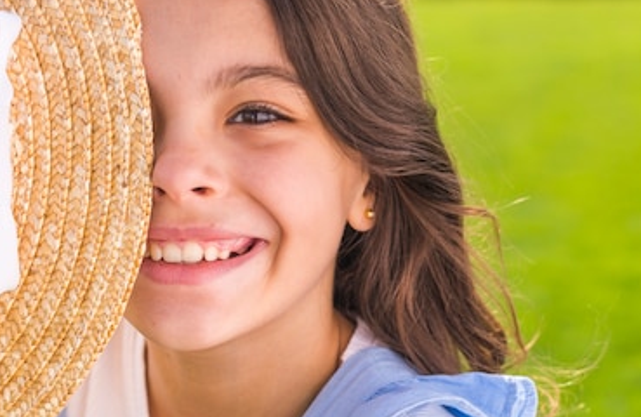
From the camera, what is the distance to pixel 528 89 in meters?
7.47

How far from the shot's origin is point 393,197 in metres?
2.12

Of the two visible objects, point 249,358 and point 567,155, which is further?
point 567,155

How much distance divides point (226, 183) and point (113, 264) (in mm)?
231

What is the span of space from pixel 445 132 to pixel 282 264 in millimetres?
624

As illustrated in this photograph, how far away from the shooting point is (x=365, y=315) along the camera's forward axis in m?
2.15

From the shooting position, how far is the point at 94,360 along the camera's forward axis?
163 cm

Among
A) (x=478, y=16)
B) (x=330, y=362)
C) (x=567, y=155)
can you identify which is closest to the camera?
(x=330, y=362)

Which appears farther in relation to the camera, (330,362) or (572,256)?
(572,256)

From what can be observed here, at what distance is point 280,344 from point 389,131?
31cm

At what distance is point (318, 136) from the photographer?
1.92 meters

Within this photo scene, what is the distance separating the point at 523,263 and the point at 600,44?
3.29 metres

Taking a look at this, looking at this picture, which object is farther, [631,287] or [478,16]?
[478,16]

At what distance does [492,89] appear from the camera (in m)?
7.44

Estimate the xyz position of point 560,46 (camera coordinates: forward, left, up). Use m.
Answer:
(8.18, -1.24, 0.84)

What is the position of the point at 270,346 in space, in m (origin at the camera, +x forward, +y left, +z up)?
(2.02, 0.06, -0.18)

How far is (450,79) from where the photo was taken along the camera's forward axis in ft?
24.8

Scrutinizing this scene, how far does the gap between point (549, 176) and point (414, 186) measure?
4219 mm

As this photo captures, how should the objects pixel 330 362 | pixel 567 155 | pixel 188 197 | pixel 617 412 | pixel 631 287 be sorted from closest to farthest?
1. pixel 188 197
2. pixel 330 362
3. pixel 617 412
4. pixel 631 287
5. pixel 567 155

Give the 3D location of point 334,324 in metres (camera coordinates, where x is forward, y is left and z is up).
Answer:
(2.13, -0.02, -0.16)

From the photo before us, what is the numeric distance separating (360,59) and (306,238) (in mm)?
235

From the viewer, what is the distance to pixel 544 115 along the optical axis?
708 cm

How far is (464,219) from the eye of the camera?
227 cm
